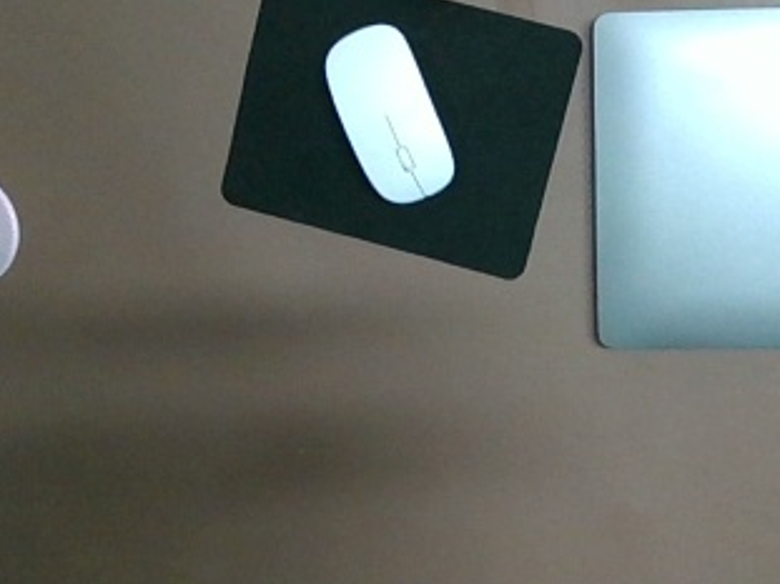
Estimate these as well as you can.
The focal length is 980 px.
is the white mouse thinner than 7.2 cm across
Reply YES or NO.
YES
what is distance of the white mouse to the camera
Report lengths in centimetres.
59.9
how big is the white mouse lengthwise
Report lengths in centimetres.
11.1
